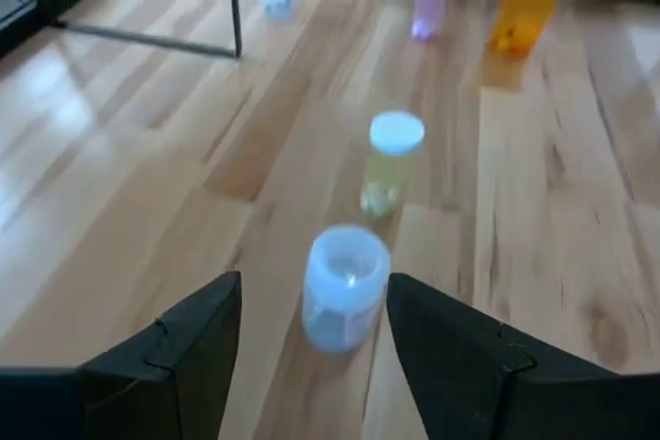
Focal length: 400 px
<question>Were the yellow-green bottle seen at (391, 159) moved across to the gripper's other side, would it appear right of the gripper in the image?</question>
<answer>No.</answer>
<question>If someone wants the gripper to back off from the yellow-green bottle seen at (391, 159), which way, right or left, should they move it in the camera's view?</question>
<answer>Left.</answer>
